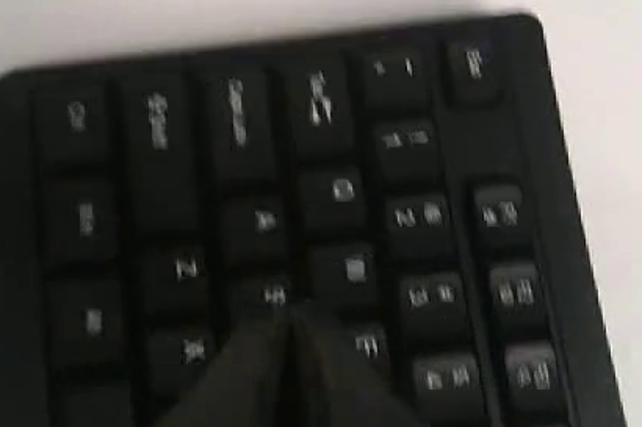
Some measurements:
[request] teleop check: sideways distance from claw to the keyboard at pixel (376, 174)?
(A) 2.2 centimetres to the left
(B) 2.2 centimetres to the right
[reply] B
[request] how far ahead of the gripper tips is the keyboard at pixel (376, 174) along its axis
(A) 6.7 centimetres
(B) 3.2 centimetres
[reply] A
